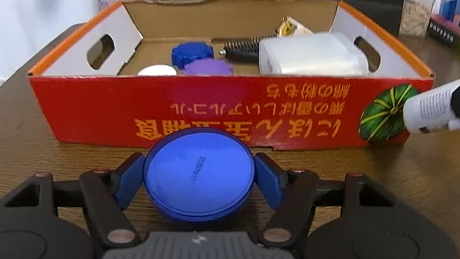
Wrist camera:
In this shot, the vertical image direction of the round blue lid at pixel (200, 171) with respect to the translucent plastic container at pixel (323, 53) is down.
depth from camera, the red cardboard box at pixel (91, 101) vs the purple cap at pixel (200, 66): closer
Which way the translucent plastic container at pixel (323, 53) moves to reach the red cardboard box at pixel (91, 101), left or right in the image: left.
